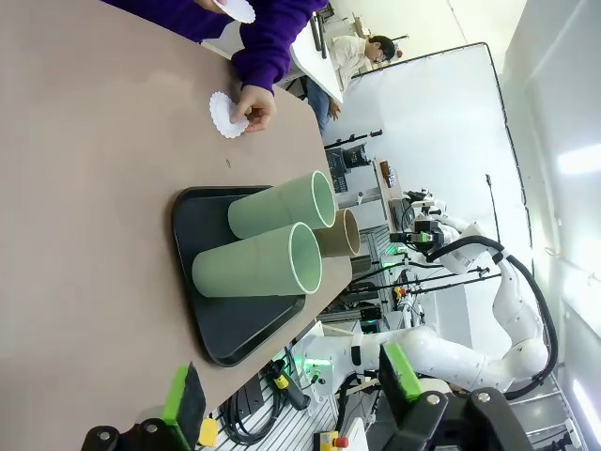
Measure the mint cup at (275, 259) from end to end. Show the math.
Physical size ≈ 16.8 cm
Edges: (193, 264), (320, 257)
Size in pixels = √((320 - 193)² + (264 - 257)²) = 127 px
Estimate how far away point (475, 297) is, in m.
2.952
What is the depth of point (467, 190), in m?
3.106
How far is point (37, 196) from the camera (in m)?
0.251
